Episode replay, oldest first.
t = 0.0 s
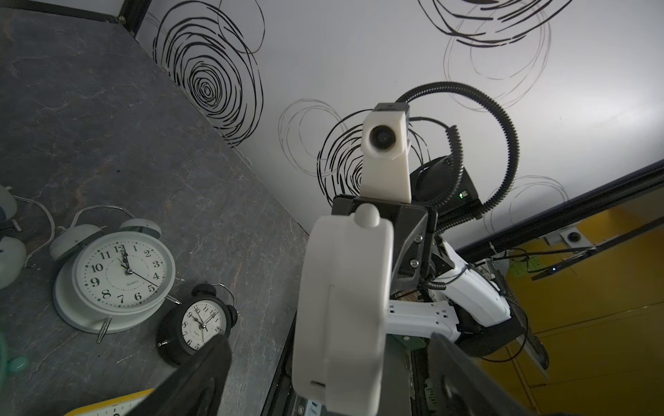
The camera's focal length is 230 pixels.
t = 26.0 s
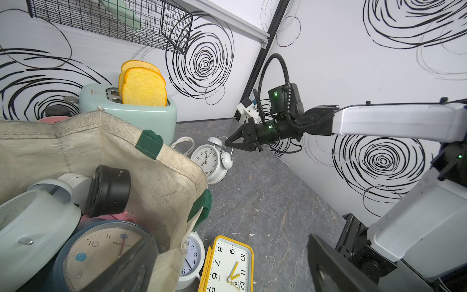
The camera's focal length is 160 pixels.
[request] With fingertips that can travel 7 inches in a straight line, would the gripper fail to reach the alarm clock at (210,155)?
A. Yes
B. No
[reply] A
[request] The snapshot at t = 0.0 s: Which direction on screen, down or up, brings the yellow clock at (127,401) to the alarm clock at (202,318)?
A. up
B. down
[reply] A
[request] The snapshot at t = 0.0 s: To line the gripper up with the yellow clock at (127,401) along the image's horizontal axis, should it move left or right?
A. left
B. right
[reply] A
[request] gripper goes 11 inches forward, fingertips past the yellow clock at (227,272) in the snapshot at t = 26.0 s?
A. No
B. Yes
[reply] B
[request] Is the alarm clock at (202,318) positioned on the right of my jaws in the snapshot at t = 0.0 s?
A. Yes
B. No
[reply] B
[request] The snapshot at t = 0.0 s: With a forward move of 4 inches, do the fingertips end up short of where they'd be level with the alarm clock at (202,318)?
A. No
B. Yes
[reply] B
